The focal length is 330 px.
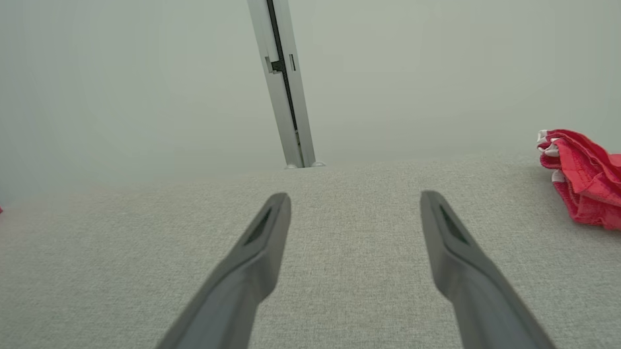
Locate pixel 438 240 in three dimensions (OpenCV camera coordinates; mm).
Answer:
(35, 18, 86)

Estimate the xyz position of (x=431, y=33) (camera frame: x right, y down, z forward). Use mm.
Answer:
(250, -295, 657)

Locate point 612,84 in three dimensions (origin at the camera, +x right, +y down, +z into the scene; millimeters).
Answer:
(660, -198, 638)

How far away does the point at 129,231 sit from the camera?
0.41m

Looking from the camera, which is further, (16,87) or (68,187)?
(68,187)

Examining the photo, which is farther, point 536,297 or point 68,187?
point 68,187

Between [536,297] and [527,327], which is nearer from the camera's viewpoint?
[527,327]

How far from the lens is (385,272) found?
27.2cm

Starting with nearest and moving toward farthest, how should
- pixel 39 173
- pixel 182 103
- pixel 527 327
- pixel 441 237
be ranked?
1. pixel 527 327
2. pixel 441 237
3. pixel 182 103
4. pixel 39 173

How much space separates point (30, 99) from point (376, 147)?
88.9cm

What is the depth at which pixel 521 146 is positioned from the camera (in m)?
0.73

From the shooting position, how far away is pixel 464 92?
69.9cm

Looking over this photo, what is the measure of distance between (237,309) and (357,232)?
0.27m

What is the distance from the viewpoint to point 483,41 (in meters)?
0.65

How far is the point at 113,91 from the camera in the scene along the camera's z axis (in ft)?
2.71

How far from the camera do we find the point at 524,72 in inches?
25.99

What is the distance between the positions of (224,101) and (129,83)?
233 millimetres

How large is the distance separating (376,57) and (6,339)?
696mm

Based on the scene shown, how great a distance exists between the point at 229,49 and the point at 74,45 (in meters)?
0.37

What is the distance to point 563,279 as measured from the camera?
23.5 cm

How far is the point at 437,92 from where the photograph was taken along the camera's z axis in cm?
70.9

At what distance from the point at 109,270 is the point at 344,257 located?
0.788 ft

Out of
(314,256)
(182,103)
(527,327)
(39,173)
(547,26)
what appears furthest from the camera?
(39,173)
